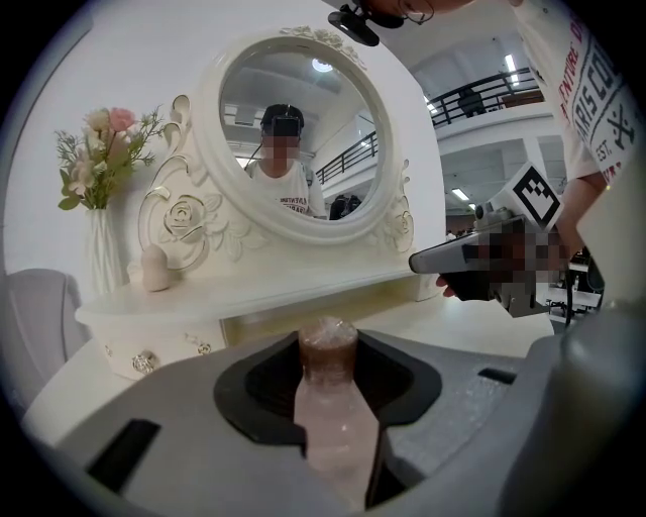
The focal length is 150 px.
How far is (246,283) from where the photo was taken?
0.764 ft

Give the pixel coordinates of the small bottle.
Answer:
(330,414)

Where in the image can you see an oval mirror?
(302,132)

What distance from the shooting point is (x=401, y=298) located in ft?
1.204

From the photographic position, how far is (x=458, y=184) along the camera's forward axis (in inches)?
116.37

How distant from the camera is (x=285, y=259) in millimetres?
278

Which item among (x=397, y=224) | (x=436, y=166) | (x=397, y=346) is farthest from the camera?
(x=436, y=166)

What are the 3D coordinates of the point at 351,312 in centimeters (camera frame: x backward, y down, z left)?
(-31.4, 11.8, -5.9)

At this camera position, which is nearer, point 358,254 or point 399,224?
point 358,254

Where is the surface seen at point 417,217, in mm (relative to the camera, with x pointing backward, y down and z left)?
(-492, -144, -335)

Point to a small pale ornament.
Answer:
(153, 268)

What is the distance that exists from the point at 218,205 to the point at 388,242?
16.02 inches

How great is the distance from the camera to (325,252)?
32.0 centimetres

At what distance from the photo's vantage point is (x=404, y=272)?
26.8 cm

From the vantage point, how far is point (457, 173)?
254.7cm

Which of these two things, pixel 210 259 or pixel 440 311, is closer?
pixel 210 259

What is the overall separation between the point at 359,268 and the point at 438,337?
0.218 m

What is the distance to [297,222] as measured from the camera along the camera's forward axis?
0.267 m

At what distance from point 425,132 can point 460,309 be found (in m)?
0.832

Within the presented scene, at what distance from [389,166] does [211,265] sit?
502 millimetres
